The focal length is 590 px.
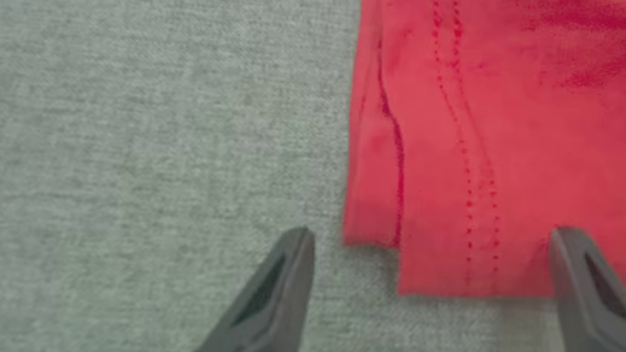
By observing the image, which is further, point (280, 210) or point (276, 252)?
point (280, 210)

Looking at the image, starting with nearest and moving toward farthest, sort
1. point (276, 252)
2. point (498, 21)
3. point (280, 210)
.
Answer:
point (276, 252) → point (280, 210) → point (498, 21)

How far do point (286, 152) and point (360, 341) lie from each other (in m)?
0.044

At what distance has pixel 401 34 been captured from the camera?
0.457 feet

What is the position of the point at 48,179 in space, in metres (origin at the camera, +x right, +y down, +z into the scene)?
(-0.050, 0.001, 0.123)

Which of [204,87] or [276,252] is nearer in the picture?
[276,252]

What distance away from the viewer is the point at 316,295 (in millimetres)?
110

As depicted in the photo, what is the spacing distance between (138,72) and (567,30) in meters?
0.101

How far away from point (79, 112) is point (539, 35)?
0.347ft

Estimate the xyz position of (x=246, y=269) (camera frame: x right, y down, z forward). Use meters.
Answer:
(-0.012, 0.018, 0.113)

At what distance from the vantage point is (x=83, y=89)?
0.135 m

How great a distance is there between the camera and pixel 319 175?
12.5 cm

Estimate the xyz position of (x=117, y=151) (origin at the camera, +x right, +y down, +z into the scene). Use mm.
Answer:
(-38, -5, 127)

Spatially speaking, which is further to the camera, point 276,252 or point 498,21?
point 498,21

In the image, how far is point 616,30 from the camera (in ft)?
0.455

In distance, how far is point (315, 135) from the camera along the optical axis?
0.130m

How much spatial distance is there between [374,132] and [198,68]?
46 millimetres

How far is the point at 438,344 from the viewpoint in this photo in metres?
0.105

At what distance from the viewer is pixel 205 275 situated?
0.368 ft

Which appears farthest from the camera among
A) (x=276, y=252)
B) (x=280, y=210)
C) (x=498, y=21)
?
(x=498, y=21)

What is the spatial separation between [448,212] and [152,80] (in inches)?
2.83

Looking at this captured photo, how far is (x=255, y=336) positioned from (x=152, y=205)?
0.152ft

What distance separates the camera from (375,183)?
11.4cm
